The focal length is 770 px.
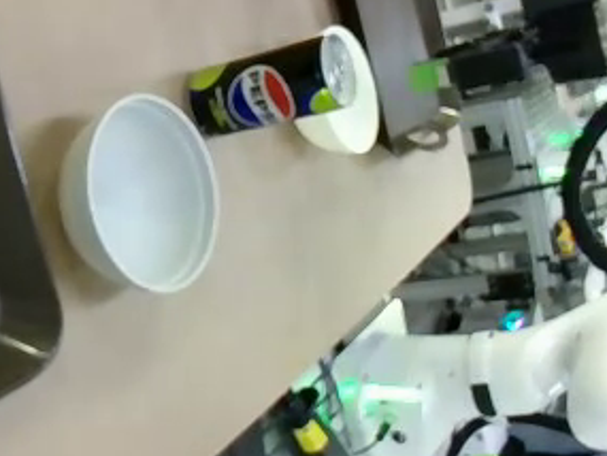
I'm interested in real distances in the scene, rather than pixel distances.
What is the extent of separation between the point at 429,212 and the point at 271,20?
33.3 cm

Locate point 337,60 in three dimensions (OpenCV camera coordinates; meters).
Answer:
(0.023, -0.107, 0.488)

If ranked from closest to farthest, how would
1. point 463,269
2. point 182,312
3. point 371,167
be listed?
point 182,312 → point 371,167 → point 463,269

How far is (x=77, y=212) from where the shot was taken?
0.404 metres

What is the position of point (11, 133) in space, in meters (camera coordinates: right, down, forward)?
(-0.148, -0.048, 0.371)

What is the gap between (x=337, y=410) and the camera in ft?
3.035

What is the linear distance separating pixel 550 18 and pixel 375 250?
11.78 inches

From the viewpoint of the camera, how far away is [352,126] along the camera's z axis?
0.674 meters

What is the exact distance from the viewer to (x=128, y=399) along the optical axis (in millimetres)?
471

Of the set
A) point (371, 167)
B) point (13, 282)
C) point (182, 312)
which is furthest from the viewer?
point (371, 167)

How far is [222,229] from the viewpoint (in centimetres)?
56.0

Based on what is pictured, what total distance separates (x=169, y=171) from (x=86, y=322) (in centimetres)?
11.0

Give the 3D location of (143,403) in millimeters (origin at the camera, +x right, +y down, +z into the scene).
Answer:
(-101, 114, 482)

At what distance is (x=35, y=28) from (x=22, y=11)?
0.044 ft

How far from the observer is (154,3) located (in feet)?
1.701

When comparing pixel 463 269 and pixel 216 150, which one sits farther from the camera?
pixel 463 269

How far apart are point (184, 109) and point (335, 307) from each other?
24.0cm

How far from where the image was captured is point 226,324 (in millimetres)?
558

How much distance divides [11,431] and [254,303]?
9.29 inches

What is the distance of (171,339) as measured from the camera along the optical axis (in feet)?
1.666

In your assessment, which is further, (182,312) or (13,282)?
(182,312)

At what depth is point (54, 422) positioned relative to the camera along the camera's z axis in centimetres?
41.9

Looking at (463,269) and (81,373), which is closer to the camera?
(81,373)
